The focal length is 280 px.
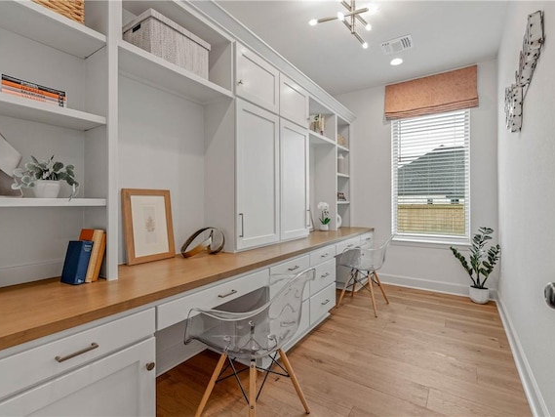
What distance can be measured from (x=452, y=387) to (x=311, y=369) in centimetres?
88

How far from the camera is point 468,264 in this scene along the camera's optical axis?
3274 mm

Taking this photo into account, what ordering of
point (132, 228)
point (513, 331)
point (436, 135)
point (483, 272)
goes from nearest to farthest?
point (132, 228), point (513, 331), point (483, 272), point (436, 135)

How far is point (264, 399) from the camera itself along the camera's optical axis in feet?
5.39

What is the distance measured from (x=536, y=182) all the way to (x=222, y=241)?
194 centimetres

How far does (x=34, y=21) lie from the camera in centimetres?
123

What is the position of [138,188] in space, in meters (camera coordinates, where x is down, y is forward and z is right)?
(-0.12, 1.79, -0.86)

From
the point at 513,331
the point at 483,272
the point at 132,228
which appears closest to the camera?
the point at 132,228

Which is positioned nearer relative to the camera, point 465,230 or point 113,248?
point 113,248

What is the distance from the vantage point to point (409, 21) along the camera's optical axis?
247 centimetres

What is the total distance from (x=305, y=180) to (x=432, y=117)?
1994mm

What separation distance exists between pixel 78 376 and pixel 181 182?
133 centimetres

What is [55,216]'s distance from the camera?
144cm

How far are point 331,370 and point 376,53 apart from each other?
3.07 meters

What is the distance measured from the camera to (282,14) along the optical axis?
2404mm

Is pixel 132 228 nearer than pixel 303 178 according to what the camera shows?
Yes

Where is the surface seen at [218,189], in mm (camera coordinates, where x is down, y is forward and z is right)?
(-141, 2142, -446)

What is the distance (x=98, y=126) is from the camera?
1429 millimetres

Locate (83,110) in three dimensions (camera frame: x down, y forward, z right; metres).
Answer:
(-0.51, 1.52, -1.02)

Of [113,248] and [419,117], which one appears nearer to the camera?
[113,248]

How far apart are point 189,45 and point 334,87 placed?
2656mm

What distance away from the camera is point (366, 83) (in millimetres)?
3780

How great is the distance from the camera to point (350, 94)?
4.10 meters
